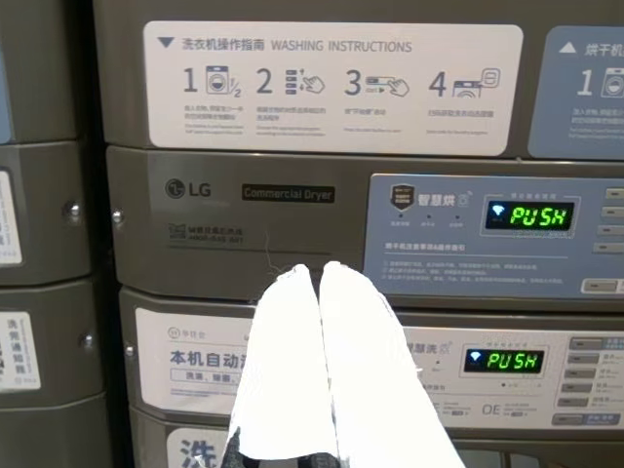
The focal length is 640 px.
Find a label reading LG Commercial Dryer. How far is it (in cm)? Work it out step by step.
Position in the image: (259, 86)
Opposite edges: (147, 86), (514, 90)
Apparent size = √((514 - 147)² + (90 - 86)²) = 367 px
True size ≈ 28.4 cm
Distance from the camera = focal length · true size / apparent size = 640 · 28.4 / 367 = 49.5 cm
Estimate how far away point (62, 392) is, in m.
0.650
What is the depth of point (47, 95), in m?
0.544
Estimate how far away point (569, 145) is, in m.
0.492
